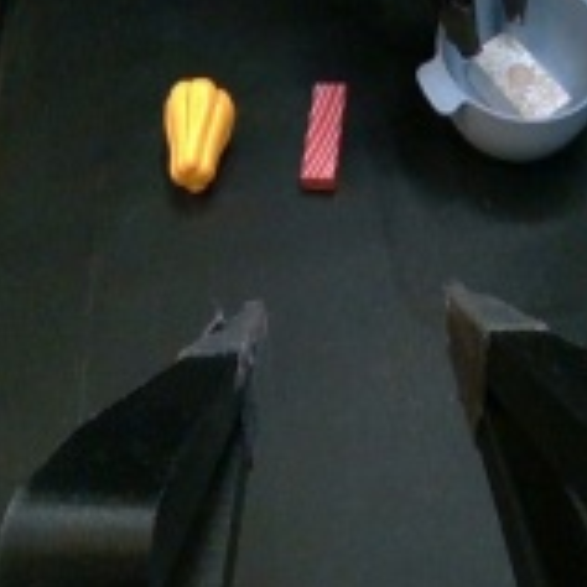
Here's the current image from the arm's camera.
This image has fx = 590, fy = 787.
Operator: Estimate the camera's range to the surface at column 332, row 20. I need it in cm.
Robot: 52.0
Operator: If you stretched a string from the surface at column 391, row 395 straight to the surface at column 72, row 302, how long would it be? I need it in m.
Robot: 0.235
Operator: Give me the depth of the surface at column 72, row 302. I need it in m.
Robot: 0.433
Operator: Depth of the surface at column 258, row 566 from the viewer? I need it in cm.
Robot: 33.3
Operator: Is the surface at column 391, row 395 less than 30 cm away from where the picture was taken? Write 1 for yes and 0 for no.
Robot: 0
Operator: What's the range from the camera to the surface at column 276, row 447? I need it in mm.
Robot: 361
